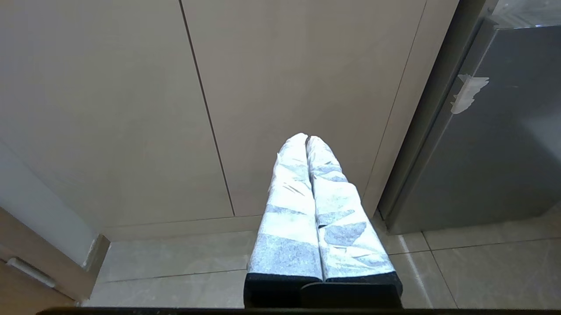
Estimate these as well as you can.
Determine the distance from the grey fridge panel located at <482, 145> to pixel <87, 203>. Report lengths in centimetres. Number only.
113.1

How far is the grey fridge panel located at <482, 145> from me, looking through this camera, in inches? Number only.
28.8

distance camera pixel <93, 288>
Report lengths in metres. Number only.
0.983

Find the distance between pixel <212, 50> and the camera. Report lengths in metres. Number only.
0.555

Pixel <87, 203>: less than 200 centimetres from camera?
Yes.

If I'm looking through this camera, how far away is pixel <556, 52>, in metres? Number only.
0.545

